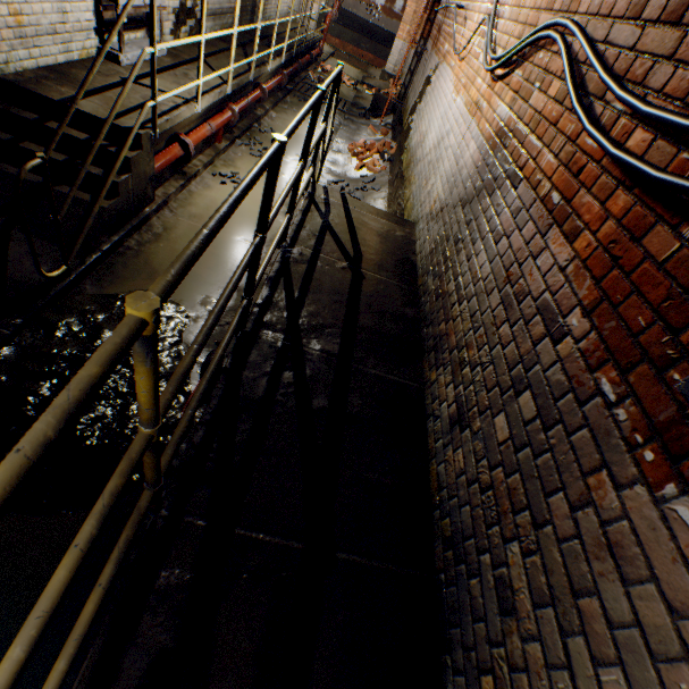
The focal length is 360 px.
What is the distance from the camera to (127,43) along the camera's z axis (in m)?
5.21

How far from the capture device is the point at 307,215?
390cm

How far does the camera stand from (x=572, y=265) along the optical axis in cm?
159

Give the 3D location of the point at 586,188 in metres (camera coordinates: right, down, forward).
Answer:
(1.08, -0.70, 1.64)

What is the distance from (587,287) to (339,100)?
505 inches

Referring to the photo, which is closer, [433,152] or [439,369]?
[439,369]

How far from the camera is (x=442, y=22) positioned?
7918 millimetres

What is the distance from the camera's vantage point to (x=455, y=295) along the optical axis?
2.71 meters

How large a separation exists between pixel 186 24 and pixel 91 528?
8853 mm

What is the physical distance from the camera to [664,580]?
903 millimetres

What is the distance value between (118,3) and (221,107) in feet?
6.60

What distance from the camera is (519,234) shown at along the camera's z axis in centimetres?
211

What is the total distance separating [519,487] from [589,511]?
340 millimetres

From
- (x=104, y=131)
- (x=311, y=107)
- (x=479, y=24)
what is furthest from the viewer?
(x=479, y=24)

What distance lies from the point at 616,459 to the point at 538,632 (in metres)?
0.64

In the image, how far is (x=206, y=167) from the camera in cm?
579

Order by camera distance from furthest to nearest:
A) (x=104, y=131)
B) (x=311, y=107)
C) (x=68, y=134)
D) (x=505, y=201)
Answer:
(x=68, y=134), (x=104, y=131), (x=505, y=201), (x=311, y=107)

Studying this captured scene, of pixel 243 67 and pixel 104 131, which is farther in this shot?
pixel 243 67

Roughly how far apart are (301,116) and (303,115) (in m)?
0.05

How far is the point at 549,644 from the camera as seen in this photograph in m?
1.14

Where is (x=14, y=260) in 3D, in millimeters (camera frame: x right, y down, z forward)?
(-2957, -754, 3248)

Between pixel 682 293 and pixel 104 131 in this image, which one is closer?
pixel 682 293

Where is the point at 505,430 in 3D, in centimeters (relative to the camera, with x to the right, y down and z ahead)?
(75, 40, 168)
